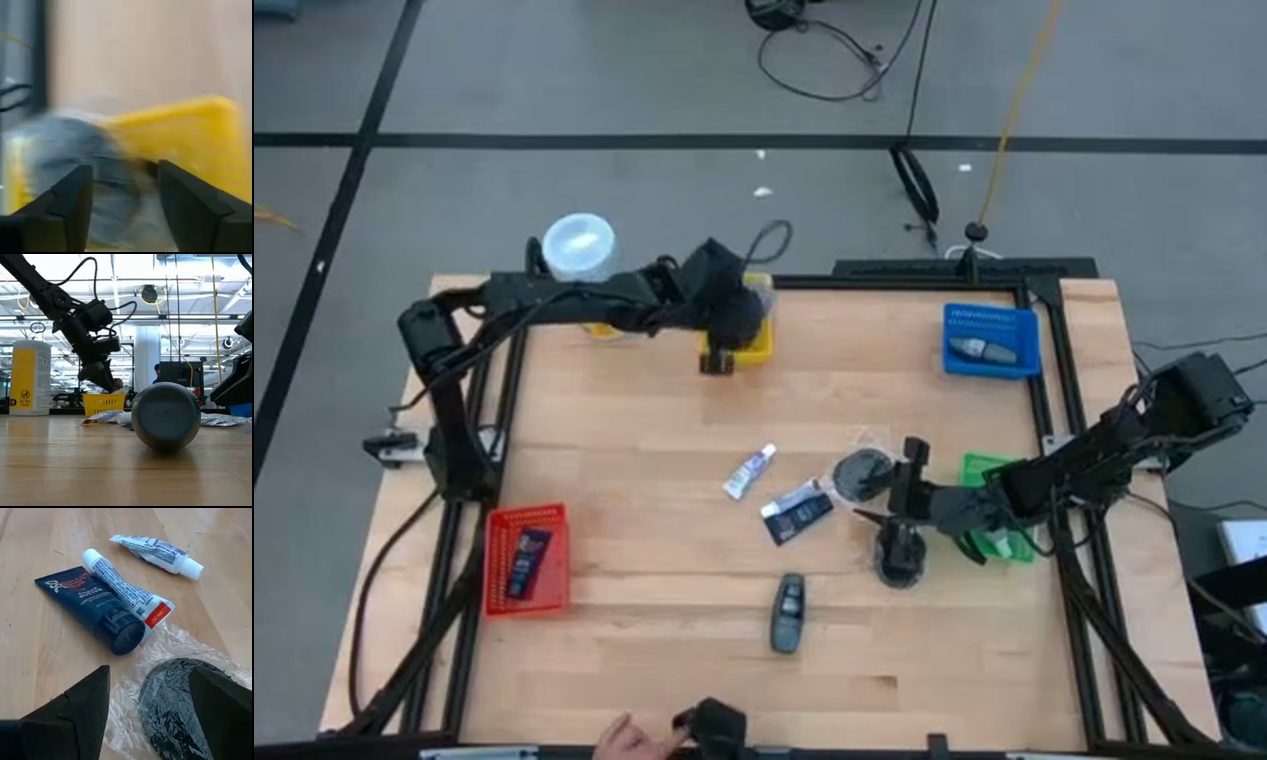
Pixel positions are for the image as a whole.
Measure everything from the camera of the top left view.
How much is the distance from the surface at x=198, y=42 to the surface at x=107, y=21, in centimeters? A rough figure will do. Around 9 centimeters.
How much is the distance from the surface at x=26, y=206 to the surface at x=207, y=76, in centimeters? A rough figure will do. Around 16 centimeters.
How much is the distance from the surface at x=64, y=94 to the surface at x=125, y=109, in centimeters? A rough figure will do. Around 7 centimeters.
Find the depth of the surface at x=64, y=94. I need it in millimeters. Around 228 millimeters.
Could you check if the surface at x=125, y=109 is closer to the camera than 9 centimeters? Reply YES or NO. NO.
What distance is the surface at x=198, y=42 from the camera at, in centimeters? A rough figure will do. Around 19 centimeters.
